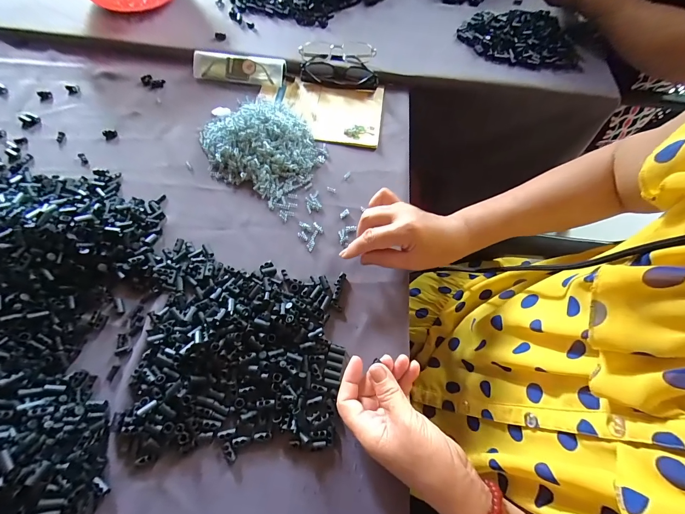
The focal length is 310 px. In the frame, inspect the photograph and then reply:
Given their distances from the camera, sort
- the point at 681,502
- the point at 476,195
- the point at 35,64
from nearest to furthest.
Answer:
the point at 681,502, the point at 35,64, the point at 476,195

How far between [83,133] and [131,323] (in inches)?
13.21

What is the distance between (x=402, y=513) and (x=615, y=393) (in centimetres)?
21.2

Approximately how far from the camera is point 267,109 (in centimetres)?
47.9

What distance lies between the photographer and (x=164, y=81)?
0.54 m

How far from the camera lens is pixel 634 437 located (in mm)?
198

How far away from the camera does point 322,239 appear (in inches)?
16.38

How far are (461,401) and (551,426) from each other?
118 mm

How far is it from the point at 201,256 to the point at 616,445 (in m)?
0.43

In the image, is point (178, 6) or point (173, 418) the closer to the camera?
point (173, 418)

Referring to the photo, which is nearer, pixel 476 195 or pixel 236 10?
pixel 236 10

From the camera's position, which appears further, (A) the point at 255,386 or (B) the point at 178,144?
(B) the point at 178,144

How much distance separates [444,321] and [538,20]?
61.8 centimetres

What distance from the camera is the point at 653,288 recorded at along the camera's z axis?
0.19 m

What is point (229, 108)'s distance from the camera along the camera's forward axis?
0.51m

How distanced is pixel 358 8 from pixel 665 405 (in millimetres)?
754

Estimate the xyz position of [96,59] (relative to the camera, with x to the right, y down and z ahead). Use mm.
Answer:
(-441, -354, 556)

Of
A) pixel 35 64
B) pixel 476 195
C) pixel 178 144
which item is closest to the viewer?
pixel 178 144

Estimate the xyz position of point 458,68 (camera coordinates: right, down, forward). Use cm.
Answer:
(22.0, -35.6, 58.6)

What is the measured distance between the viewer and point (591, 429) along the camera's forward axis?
230 millimetres

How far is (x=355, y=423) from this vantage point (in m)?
0.29

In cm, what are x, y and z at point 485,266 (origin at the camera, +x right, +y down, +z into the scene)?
(22.8, 1.5, 49.2)

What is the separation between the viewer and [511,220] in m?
0.37
